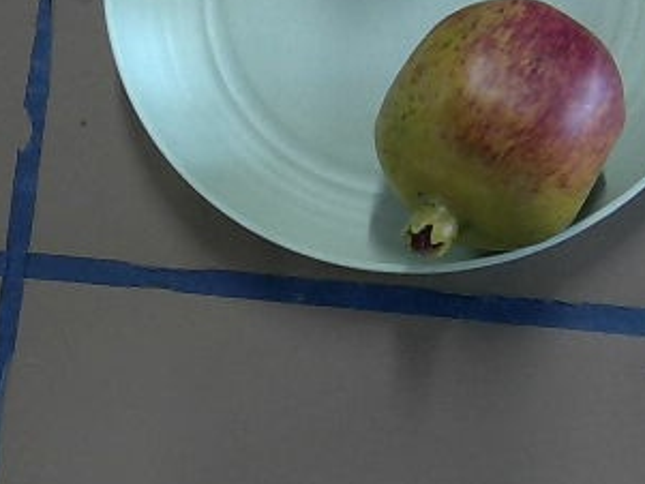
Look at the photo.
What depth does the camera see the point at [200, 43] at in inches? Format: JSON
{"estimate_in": 14.8}
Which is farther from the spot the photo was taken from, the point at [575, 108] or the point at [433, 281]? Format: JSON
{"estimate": "point at [433, 281]"}
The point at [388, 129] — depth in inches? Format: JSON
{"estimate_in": 12.2}
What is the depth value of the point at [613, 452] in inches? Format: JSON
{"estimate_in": 13.6}
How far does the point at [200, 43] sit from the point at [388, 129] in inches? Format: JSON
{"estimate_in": 4.0}
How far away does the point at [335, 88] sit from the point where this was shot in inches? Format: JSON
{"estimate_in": 14.6}
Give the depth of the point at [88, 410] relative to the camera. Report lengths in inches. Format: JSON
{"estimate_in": 14.9}
